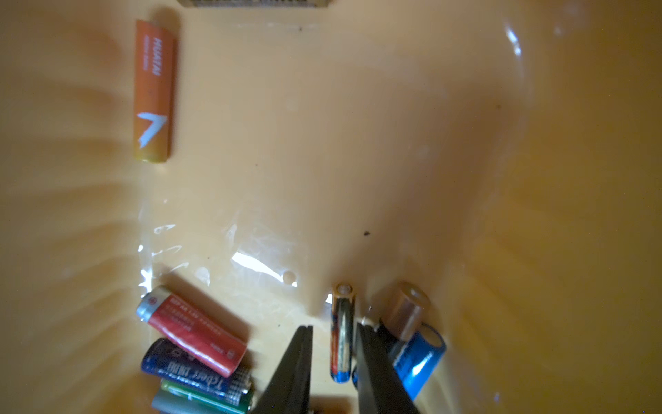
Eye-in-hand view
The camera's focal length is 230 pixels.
range to the blue battery @ (424, 350) from gripper tips: 0.038 m.
the orange battery @ (155, 42) sideways distance from gripper: 0.058 m to the left.
the orange battery @ (155, 42) range from camera: 0.076 m.
